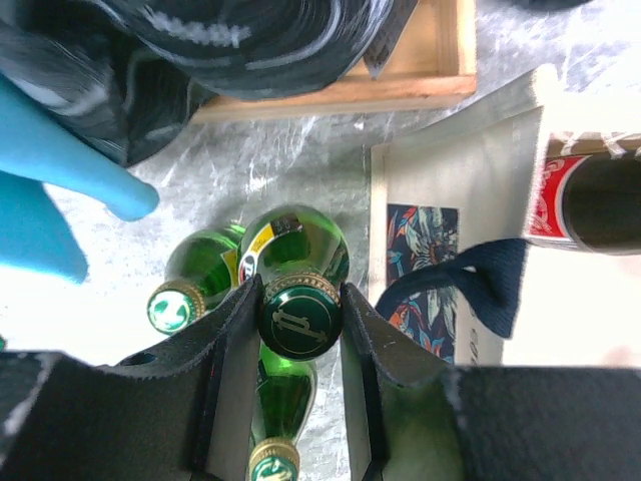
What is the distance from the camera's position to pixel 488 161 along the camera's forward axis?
0.599ft

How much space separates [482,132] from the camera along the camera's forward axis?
18.1 cm

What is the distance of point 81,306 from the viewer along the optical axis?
37.8 centimetres

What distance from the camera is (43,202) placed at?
0.543 feet

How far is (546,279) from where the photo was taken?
0.342 metres

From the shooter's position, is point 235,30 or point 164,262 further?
point 164,262

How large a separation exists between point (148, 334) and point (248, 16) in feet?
1.203

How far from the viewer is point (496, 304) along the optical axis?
0.458 ft

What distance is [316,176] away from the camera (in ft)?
1.257

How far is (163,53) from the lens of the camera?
0.330 feet

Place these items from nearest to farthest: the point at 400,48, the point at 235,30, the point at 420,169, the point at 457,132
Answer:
the point at 235,30
the point at 457,132
the point at 420,169
the point at 400,48

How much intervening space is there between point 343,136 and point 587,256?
0.231 metres

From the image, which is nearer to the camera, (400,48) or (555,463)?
(555,463)

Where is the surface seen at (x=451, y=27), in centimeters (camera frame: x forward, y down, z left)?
(33.9, -18.8, -11.5)

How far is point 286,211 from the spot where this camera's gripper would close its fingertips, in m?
0.058

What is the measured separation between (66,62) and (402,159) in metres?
0.257

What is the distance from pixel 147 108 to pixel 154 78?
14 mm

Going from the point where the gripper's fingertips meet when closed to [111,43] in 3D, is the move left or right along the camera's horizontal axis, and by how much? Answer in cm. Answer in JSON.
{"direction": "left", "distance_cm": 5.7}

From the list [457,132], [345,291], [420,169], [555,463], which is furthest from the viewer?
[420,169]

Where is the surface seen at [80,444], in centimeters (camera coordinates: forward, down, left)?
(2.9, 1.5, 1.8)

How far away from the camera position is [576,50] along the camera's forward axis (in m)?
0.391

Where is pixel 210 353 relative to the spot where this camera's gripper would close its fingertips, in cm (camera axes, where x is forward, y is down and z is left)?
(-7.4, 0.4, 1.5)

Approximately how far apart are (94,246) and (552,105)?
38.4 centimetres

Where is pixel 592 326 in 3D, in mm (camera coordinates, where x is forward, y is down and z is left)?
(294, 63, -207)

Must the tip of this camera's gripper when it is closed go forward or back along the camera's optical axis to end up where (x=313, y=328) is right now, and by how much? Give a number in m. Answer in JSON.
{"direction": "back", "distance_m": 0.054}

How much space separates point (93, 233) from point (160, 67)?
0.257 meters
